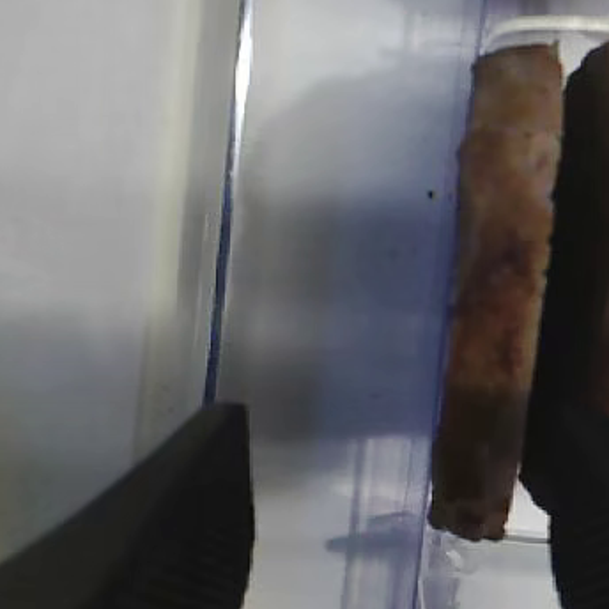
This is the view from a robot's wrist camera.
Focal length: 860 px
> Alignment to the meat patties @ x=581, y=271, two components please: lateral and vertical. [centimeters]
2.8 centimetres right and 1.7 centimetres up
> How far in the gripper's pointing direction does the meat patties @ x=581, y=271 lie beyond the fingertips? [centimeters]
2.4 centimetres
